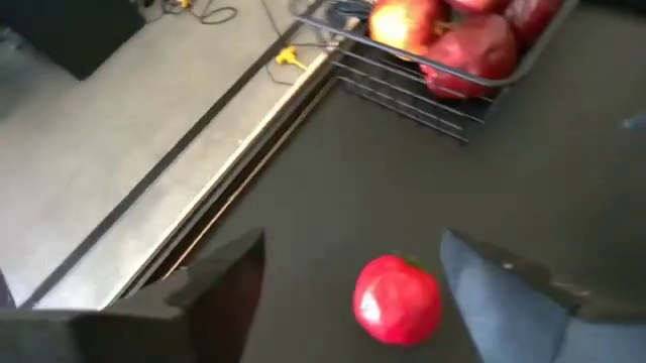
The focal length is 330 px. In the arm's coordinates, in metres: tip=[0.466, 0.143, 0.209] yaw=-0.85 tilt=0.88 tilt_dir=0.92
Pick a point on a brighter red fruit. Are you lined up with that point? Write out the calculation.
Brighter red fruit: at (396, 301)
Where the gripper would land if lowered straight down: (386, 307)
Error right in the image ~ 0.007 m
Error up in the image ~ 0.003 m
Image right, in the arm's axes = (cos(yaw), sin(yaw)) = (cos(-0.85), sin(-0.85)) = (0.660, -0.751)
Image up, in the arm's axes = (-sin(yaw), cos(yaw)) = (0.751, 0.660)
Move = error right * image right + error up * image up = 0.007 * (0.660, -0.751) + 0.003 * (0.751, 0.660) = (0.007, -0.003) m
New position = tip + move = (0.466, 0.143) + (0.007, -0.003) = (0.473, 0.140) m
Distance to move = sqrt(0.007**2 + (-0.003)**2) = 0.008 m
Lined up (within 0.02 m)? 0.008 < 0.02, so yes
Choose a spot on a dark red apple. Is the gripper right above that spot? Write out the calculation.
Dark red apple: at (474, 49)
Where the gripper would land if lowered straight down: (386, 307)
Error right in the image ~ 0.102 m
Error up in the image ~ 0.221 m
Image right, in the arm's axes = (cos(yaw), sin(yaw)) = (cos(-0.85), sin(-0.85)) = (0.660, -0.751)
Image up, in the arm's axes = (-sin(yaw), cos(yaw)) = (0.751, 0.660)
Move = error right * image right + error up * image up = 0.102 * (0.660, -0.751) + 0.221 * (0.751, 0.660) = (0.233, 0.069) m
New position = tip + move = (0.466, 0.143) + (0.233, 0.069) = (0.699, 0.212) m
Distance to move = sqrt(0.233**2 + 0.069**2) = 0.243 m
Lined up (within 0.02 m)? 0.243 >= 0.02, so no
